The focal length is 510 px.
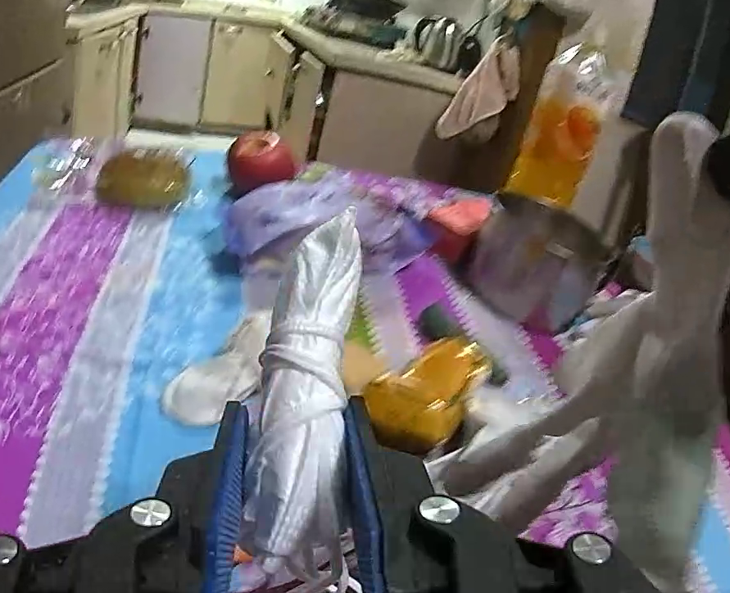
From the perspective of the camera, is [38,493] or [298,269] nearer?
[298,269]

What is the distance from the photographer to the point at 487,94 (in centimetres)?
142.1

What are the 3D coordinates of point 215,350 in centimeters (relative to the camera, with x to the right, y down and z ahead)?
(-10.1, 3.7, 32.7)

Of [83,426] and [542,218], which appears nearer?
[83,426]

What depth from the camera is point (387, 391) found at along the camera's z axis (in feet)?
0.970

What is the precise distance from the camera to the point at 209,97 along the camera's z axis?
8.810 feet

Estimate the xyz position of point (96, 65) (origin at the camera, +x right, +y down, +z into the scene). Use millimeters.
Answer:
(-902, -810, 1416)

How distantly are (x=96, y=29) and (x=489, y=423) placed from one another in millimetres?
1718

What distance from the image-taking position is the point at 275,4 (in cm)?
287.0

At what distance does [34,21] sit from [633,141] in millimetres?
1803

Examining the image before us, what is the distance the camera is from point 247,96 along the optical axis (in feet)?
8.958

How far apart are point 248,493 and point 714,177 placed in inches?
5.63

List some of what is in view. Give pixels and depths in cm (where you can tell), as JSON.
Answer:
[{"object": "white glove", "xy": [644, 346]}, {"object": "floral cloth", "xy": [29, 346], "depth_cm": 27.6}, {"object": "yellow wrapper", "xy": [423, 391], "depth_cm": 29.9}, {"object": "rolled white plastic bag", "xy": [312, 346], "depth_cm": 11.3}]

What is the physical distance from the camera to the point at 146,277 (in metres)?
0.371

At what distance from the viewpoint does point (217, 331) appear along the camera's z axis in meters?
0.346

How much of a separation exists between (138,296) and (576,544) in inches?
13.78

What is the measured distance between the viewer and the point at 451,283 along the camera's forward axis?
0.498 m
